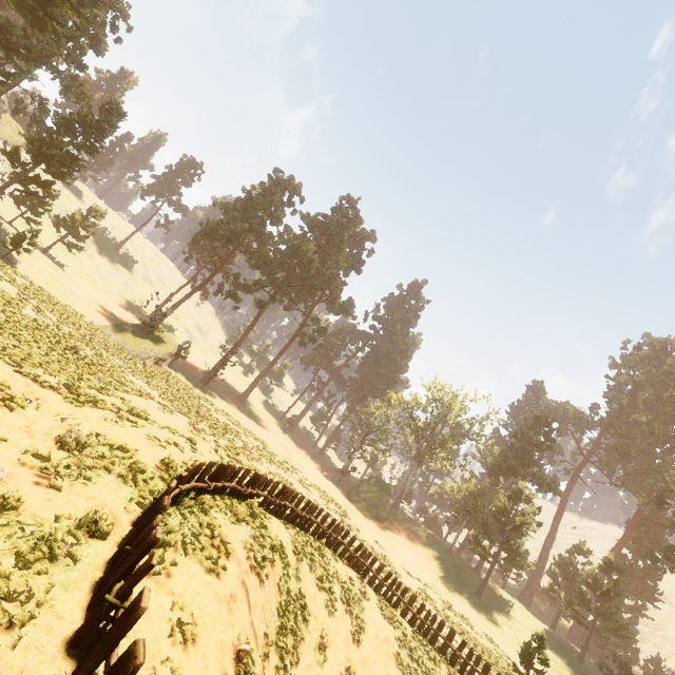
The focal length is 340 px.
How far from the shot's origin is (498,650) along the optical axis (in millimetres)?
26984

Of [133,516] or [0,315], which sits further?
[0,315]

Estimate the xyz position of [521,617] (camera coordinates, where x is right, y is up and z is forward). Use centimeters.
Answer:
(2144, -3262, 3931)

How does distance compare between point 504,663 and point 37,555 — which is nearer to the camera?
point 37,555

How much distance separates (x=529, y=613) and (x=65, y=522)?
55.4 metres

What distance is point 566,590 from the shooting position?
43969 mm

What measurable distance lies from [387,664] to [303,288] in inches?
1753

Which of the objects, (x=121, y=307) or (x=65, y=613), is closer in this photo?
(x=65, y=613)

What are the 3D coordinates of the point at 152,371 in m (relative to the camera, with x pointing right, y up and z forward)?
(-16.07, -2.98, 29.30)

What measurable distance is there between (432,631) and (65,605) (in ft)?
72.7

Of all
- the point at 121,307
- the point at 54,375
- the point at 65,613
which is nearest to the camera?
the point at 65,613

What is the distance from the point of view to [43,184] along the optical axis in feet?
104

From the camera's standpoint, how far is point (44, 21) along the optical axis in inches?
1024

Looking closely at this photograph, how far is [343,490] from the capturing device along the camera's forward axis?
161 feet

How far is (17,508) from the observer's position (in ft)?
18.3

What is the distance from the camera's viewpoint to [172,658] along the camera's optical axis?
5.10 meters

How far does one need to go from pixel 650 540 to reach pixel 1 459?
75435 mm

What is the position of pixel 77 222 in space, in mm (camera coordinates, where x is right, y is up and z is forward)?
(-31198, 13859, 40500)

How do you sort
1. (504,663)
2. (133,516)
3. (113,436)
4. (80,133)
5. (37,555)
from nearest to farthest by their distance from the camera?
(37,555) → (133,516) → (113,436) → (504,663) → (80,133)

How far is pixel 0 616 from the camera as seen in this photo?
412 centimetres

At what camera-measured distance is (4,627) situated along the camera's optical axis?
4.12 meters

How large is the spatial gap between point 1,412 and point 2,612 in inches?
198

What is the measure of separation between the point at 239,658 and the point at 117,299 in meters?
57.5
